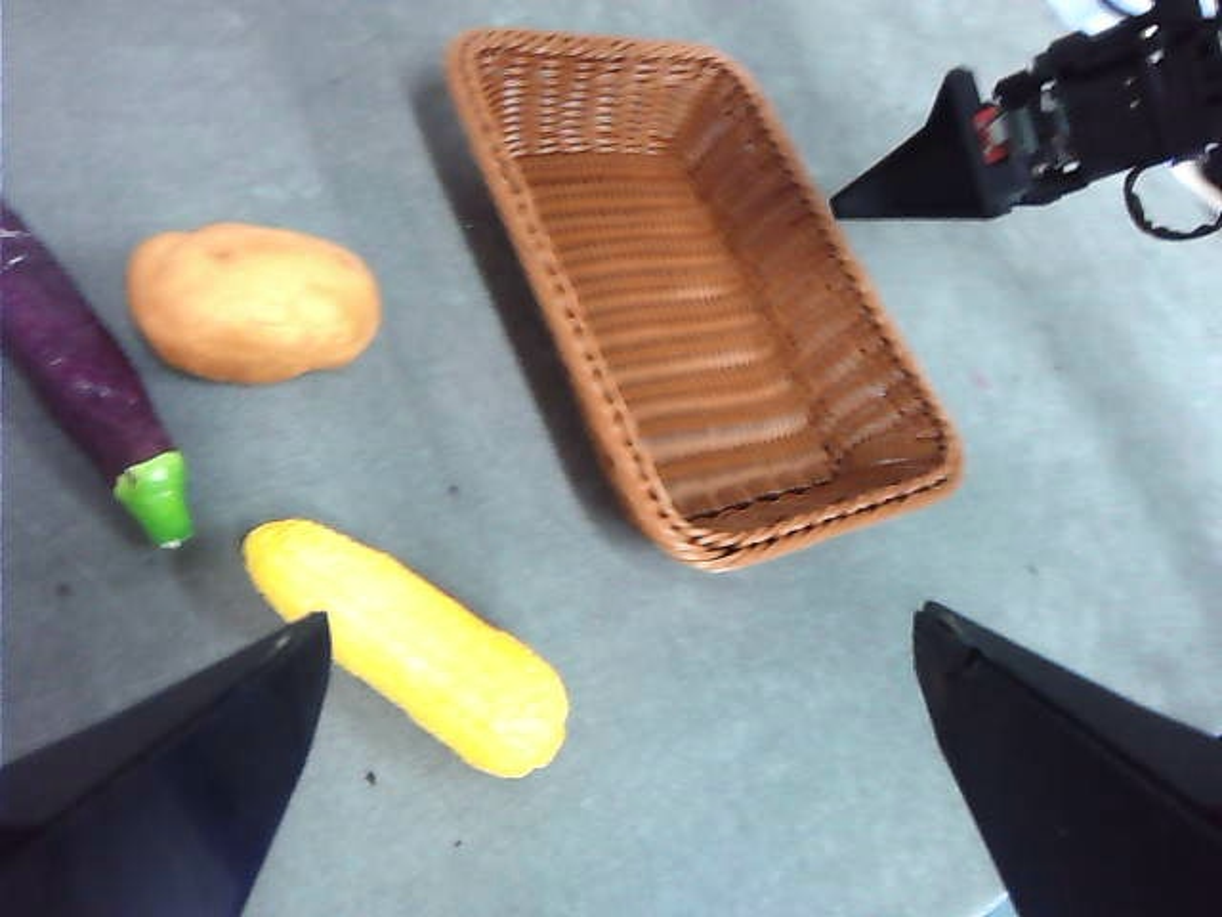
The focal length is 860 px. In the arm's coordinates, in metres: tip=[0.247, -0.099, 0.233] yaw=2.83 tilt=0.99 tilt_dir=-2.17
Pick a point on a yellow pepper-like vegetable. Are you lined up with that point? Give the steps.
Yellow pepper-like vegetable: at (405, 644)
Where the gripper would land if it went straight down: (379, 854)
Error right in the image ≈ -0.007 m, after correcting for the viewing angle (in raw pixels, the point is right of the landing spot)
Error up in the image ≈ 0.061 m
Image right, in the arm's axes = (cos(yaw), sin(yaw)) = (cos(2.83), sin(2.83)) = (-0.952, 0.307)
Image up, in the arm's axes = (-sin(yaw), cos(yaw)) = (-0.307, -0.952)
Move = error right × image right + error up × image up = -0.007 × (-0.952, 0.307) + 0.061 × (-0.307, -0.952) = (-0.012, -0.060) m
Goal = tip + move = (0.247, -0.099) + (-0.012, -0.060) = (0.235, -0.159) m
Distance to move = √((-0.012)² + (-0.060)²) = 0.061 m
Lined up (within 0.02 m)? 0.061 ≥ 0.02, so no
